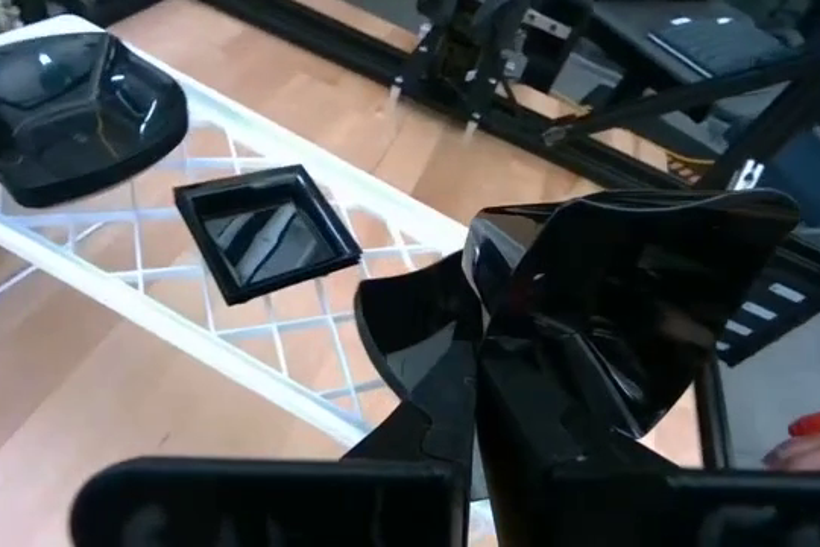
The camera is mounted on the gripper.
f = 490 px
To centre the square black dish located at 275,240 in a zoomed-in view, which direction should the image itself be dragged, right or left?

right

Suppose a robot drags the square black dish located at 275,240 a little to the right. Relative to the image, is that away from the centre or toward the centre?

toward the centre

